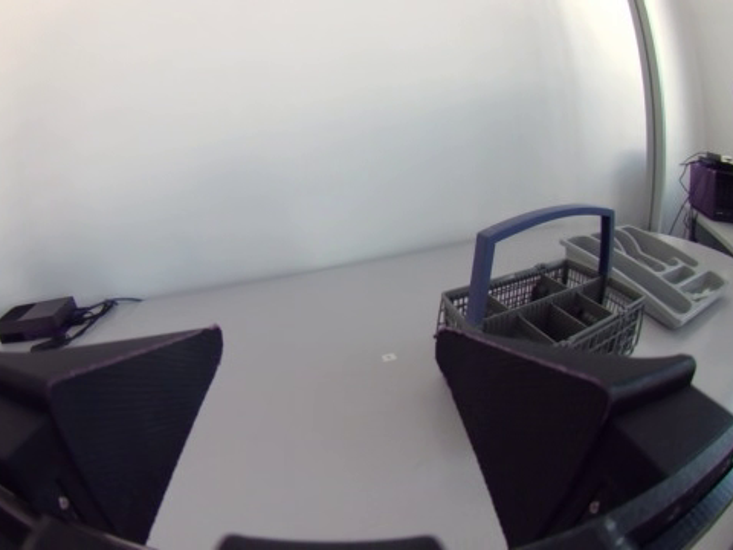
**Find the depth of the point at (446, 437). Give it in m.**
0.337 m

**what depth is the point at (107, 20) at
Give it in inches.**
18.2 in

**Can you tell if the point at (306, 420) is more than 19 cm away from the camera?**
yes

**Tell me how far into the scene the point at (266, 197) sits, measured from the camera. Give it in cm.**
73.3 cm

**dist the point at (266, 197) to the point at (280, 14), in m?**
0.428 m

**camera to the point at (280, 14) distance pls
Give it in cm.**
58.6 cm

